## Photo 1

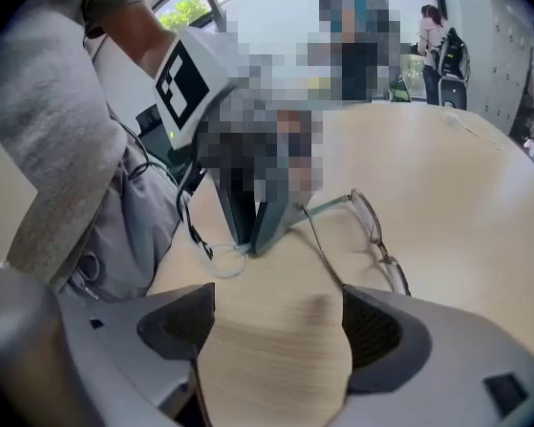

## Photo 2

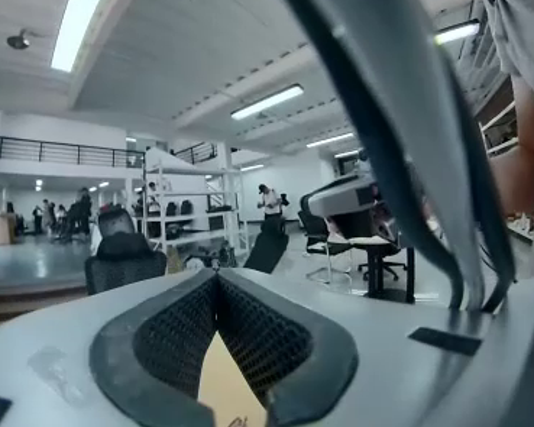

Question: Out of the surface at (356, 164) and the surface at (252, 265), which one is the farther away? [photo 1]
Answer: The surface at (356, 164).

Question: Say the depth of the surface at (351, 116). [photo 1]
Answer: 0.288 m.

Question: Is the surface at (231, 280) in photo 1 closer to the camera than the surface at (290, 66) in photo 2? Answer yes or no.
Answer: Yes.

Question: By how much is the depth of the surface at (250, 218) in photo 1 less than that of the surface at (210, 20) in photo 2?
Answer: 1.263 m.

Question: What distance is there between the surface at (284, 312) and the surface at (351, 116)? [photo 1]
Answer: 0.421 m.

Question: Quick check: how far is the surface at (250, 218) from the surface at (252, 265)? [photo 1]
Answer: 0.052 m.

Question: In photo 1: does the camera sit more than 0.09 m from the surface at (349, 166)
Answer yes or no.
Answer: Yes.

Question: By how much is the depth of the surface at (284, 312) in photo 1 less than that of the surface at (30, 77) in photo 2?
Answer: 1.111 m.

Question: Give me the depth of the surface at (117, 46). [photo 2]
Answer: 1.391 m.

